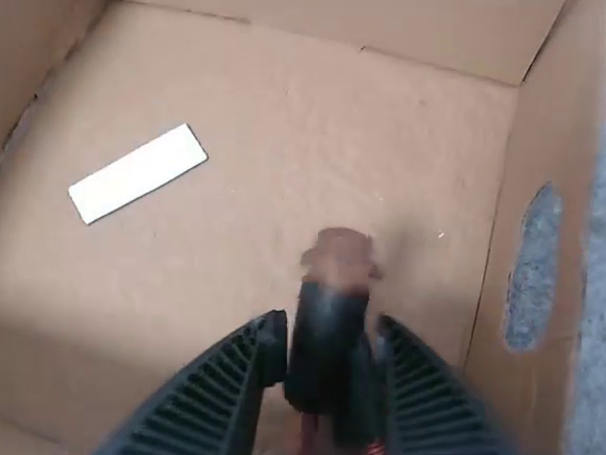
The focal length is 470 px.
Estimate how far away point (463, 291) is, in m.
0.166
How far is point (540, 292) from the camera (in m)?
0.169
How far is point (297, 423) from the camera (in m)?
0.153
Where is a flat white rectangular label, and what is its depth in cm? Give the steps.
Location: (138, 172)
Edges: (76, 208), (197, 140)
Size in the image = √((197 - 76)² + (208 - 140)²) = 139 px
True size ≈ 5.2 cm
Distance from the camera = focal length · true size / size in the image = 470 · 5.2 / 139 = 17.6 cm
